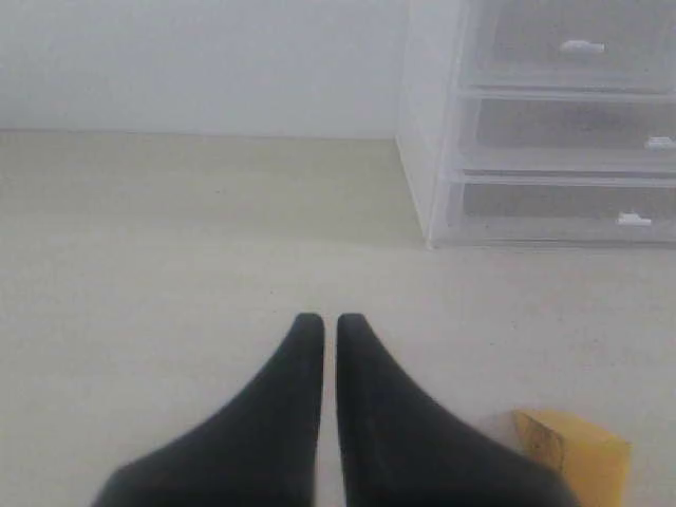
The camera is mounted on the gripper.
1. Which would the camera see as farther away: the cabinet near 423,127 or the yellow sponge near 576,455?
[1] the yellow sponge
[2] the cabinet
[2] the cabinet
